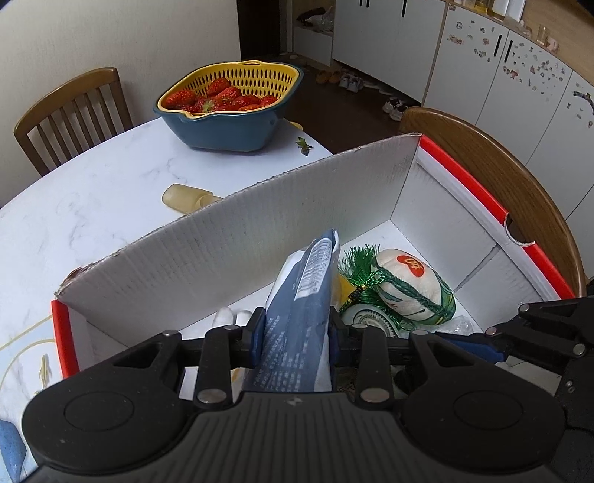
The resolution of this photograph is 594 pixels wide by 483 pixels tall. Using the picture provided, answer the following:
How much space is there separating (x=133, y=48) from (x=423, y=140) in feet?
3.58

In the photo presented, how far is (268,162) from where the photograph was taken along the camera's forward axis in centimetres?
33.3

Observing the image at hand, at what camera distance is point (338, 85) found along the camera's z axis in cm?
211.2

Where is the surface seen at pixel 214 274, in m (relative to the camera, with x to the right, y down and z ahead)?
(-0.055, 0.018, 0.186)

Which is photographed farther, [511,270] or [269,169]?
[269,169]

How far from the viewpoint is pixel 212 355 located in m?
0.08

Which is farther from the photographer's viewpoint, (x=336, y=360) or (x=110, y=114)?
(x=110, y=114)

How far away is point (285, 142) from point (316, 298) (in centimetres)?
29.4

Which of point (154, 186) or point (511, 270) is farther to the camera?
point (154, 186)

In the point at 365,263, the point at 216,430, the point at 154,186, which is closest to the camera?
the point at 216,430

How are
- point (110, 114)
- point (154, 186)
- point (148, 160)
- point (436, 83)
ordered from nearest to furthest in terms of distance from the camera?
point (154, 186), point (148, 160), point (110, 114), point (436, 83)

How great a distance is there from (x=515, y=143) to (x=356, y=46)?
1415 millimetres

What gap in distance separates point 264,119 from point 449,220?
0.22m

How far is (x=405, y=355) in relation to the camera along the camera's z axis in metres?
0.09

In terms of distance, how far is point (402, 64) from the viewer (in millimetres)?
1539

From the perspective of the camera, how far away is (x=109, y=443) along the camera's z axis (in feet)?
0.12

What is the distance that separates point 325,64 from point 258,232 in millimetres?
2651

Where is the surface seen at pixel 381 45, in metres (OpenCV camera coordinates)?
(0.646, -1.485, 1.571)

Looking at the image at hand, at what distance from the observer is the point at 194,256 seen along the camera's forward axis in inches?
6.43

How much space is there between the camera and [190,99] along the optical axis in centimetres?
30.3

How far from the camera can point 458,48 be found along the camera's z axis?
1120 mm

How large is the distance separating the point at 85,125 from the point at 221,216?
106.9 cm

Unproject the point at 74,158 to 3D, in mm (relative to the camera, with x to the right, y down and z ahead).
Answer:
(-387, -157, 359)
